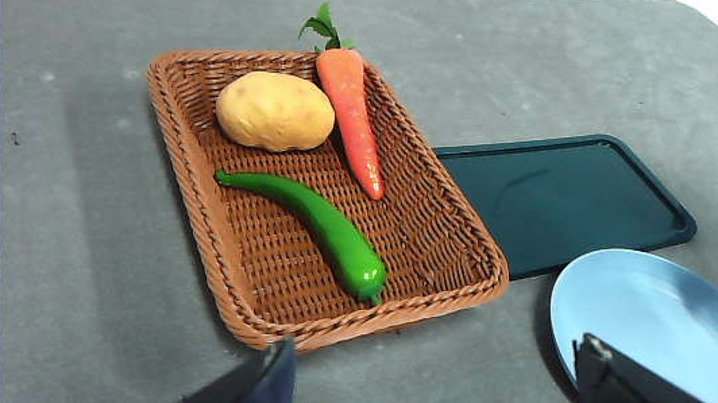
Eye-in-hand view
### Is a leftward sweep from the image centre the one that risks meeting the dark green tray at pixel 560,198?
No

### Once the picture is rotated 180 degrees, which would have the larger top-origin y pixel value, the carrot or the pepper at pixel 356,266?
The carrot

